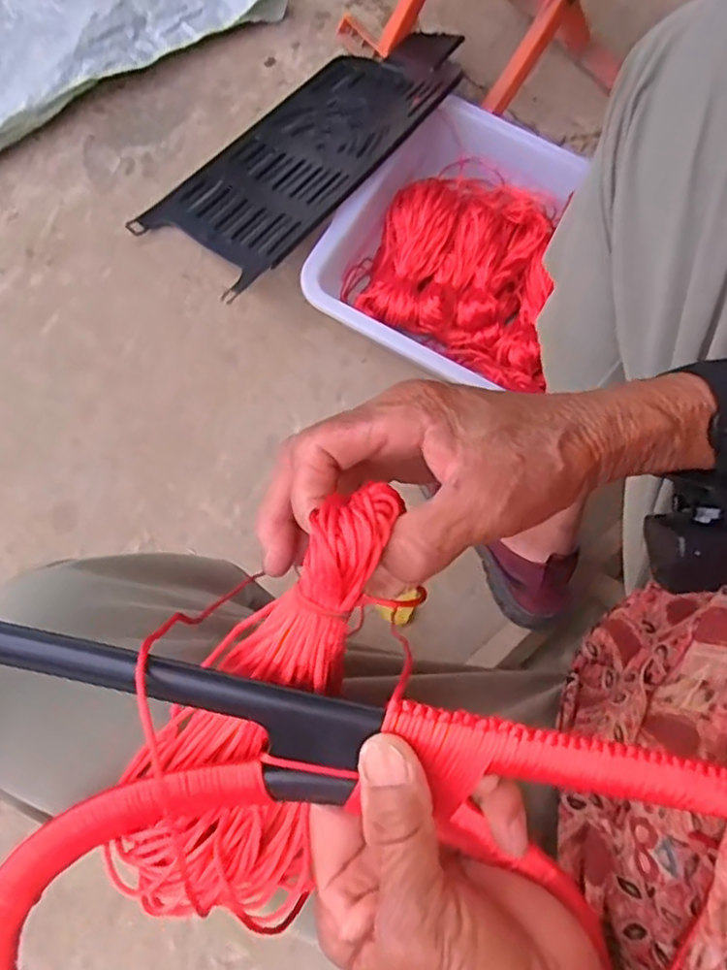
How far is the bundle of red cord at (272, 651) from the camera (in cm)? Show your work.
Opposite edges: (367, 484), (257, 935)
Physical size ≈ 16.7 cm
Size in the image = √((367 - 257)² + (935 - 484)²) = 464 px
Focal length ≈ 640 px
Depth = focal length × physical size / size in the image = 640 × 16.7 / 464 = 23.0 cm
